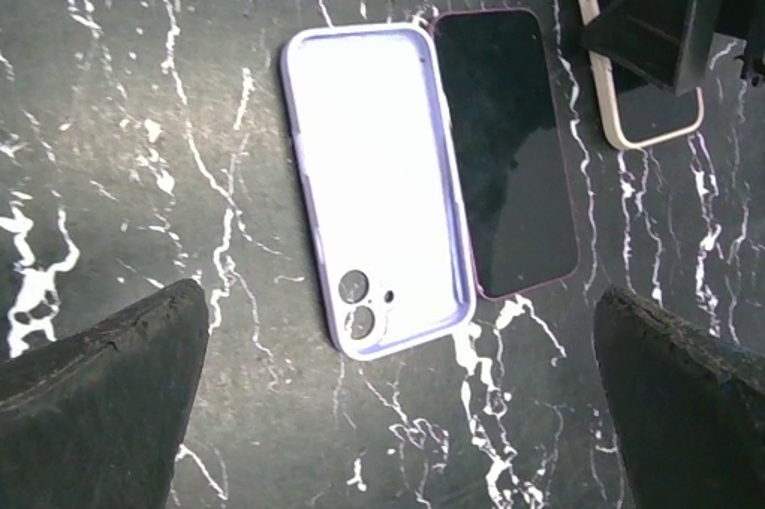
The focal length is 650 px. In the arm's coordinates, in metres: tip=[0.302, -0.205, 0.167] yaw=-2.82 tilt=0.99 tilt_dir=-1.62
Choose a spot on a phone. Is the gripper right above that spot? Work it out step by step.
Phone: pixel (488, 41)
Spot straight below the gripper: (240, 264)
Gap right in the picture ~ 0.124 m
Gap up in the picture ~ 0.112 m
Picture right, in the arm's axes = (cos(yaw), sin(yaw)) = (cos(-2.82), sin(-2.82)) = (-0.949, -0.316)
Picture up, in the arm's axes = (-sin(yaw), cos(yaw)) = (0.316, -0.949)
Move = gap right * picture right + gap up * picture up = 0.124 * (-0.949, -0.316) + 0.112 * (0.316, -0.949) = (-0.082, -0.145) m
New position = tip + move = (0.302, -0.205) + (-0.082, -0.145) = (0.220, -0.350) m
Distance to move = sqrt((-0.082)**2 + (-0.145)**2) = 0.167 m
Lined up (within 0.02 m)? 0.167 >= 0.02, so no
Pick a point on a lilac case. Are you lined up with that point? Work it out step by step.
Lilac case: pixel (370, 126)
Spot straight below the gripper: (240, 264)
Gap right in the picture ~ 0.059 m
Gap up in the picture ~ 0.064 m
Picture right, in the arm's axes = (cos(yaw), sin(yaw)) = (cos(-2.82), sin(-2.82)) = (-0.949, -0.316)
Picture up, in the arm's axes = (-sin(yaw), cos(yaw)) = (0.316, -0.949)
Move = gap right * picture right + gap up * picture up = 0.059 * (-0.949, -0.316) + 0.064 * (0.316, -0.949) = (-0.036, -0.079) m
New position = tip + move = (0.302, -0.205) + (-0.036, -0.079) = (0.266, -0.284) m
Distance to move = sqrt((-0.036)**2 + (-0.079)**2) = 0.087 m
Lined up (within 0.02 m)? 0.087 >= 0.02, so no
